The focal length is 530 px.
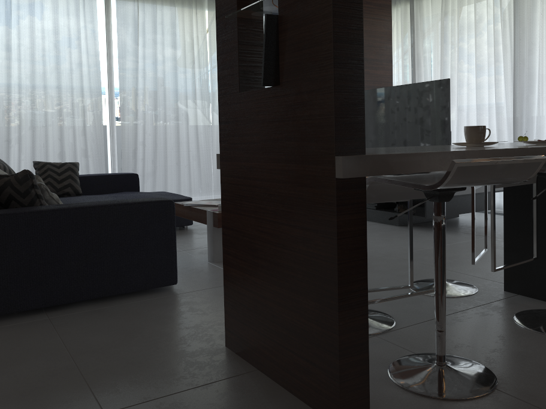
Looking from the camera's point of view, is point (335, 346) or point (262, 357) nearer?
point (335, 346)

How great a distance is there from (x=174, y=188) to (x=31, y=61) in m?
2.07

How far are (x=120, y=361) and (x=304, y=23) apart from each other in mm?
1389

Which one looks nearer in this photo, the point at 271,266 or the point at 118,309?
the point at 271,266

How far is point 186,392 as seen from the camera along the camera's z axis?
1.76 m

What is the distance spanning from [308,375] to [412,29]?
5677mm

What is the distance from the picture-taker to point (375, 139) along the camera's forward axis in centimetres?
518

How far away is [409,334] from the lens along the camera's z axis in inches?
86.7

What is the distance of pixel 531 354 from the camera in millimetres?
1973

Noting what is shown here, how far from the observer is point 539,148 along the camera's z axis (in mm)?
1862

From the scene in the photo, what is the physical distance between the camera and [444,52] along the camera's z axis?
5961mm

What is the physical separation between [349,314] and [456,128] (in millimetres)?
4957

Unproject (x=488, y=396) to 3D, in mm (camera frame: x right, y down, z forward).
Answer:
(666, 591, 1673)

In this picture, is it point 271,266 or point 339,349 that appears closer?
point 339,349

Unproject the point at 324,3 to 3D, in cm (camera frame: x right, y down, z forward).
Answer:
(14, -55, 141)

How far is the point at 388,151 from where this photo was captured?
179cm

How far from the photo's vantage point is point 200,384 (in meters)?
1.82

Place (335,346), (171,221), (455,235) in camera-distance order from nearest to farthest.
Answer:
(335,346) → (171,221) → (455,235)

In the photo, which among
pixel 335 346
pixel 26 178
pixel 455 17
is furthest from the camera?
pixel 455 17

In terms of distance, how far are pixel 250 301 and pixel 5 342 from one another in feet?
3.62

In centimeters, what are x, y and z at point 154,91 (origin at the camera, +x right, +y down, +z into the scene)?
(-137, -131, 608)

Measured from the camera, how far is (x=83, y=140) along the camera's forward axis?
19.0 feet

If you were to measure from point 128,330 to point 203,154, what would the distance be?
434 centimetres
